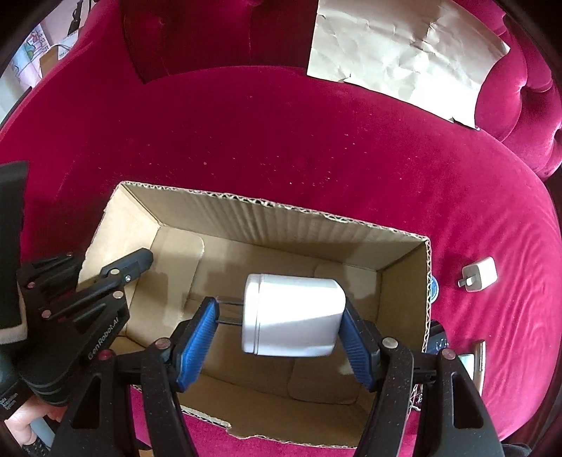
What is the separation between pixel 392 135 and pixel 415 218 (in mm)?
105

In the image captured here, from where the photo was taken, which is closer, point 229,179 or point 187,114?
point 229,179

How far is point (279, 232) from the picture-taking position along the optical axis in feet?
0.44

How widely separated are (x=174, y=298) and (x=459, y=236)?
0.27 metres

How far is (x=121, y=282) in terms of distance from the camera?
4.55 inches

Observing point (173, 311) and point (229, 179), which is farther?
point (229, 179)

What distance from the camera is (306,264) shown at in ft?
0.52

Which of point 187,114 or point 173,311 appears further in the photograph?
point 187,114

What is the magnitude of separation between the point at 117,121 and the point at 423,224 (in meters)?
0.45

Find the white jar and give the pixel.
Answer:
(293, 314)

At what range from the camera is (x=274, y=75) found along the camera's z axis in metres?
0.24

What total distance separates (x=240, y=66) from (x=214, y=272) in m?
0.34

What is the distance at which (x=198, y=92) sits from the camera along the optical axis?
24.2cm

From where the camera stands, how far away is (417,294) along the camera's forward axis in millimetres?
97

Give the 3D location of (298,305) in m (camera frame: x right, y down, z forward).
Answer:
(0.010, 0.028, 0.097)

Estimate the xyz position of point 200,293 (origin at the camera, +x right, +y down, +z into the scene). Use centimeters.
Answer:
(-5.9, 3.8, 15.6)

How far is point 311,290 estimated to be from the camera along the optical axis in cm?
10.1

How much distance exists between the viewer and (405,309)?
0.10 metres
